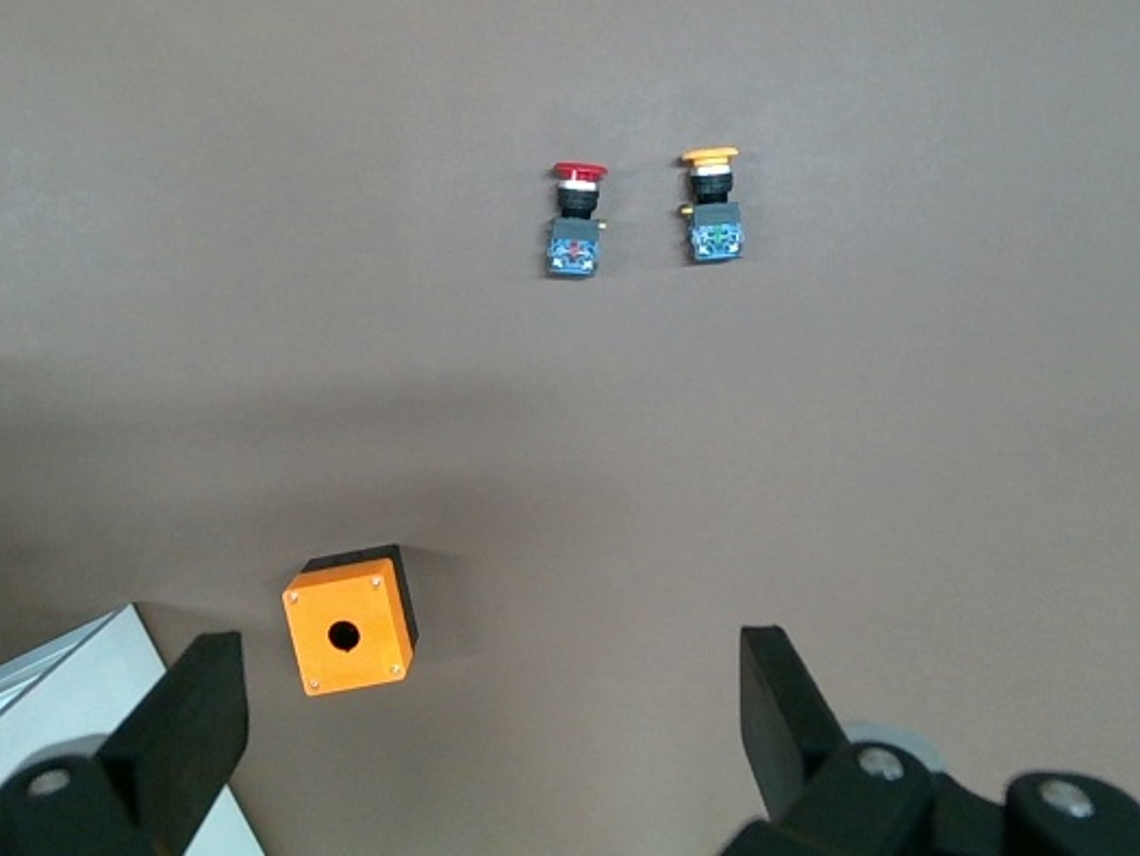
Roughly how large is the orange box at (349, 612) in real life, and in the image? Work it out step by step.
True span ≈ 9.5 cm
Edge pixels: (338, 554), (363, 686)
Span in the image = √((363 − 338)² + (686 − 554)²) = 134 px
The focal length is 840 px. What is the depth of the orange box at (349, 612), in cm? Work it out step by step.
Depth = focal length × true span / span in the image = 840 × 9.5 / 134 = 59.6 cm
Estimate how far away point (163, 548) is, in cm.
63.6
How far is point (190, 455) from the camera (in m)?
0.628
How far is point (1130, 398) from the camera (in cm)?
61.7
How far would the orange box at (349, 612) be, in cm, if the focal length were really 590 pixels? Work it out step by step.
Depth = focal length × true span / span in the image = 590 × 9.5 / 134 = 41.8 cm
